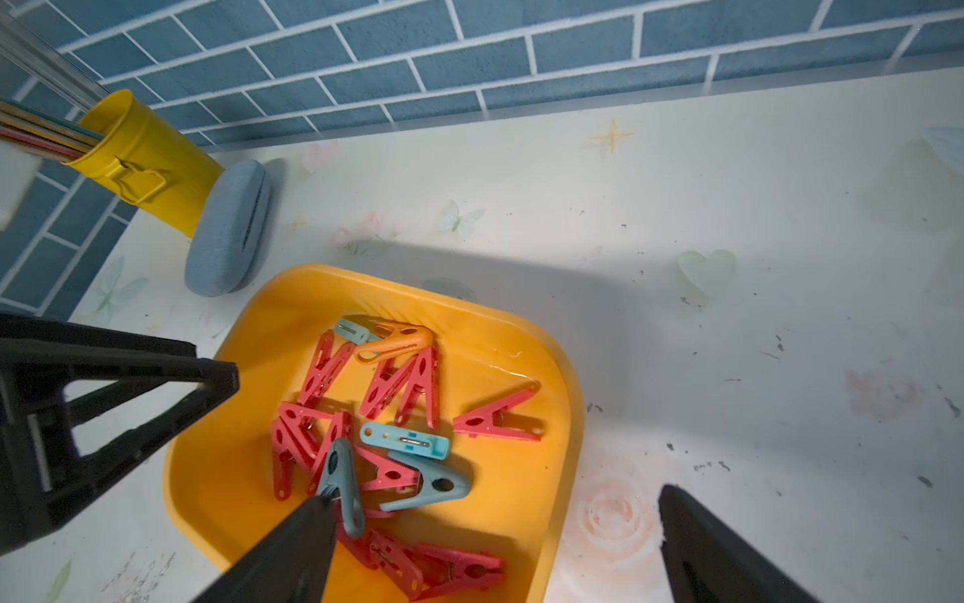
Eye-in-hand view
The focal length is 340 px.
(1) Give the straight-line distance between the red clothespin located at 477,423 and the tool tip. [centimetres]
Solution: About 13.3 centimeters.
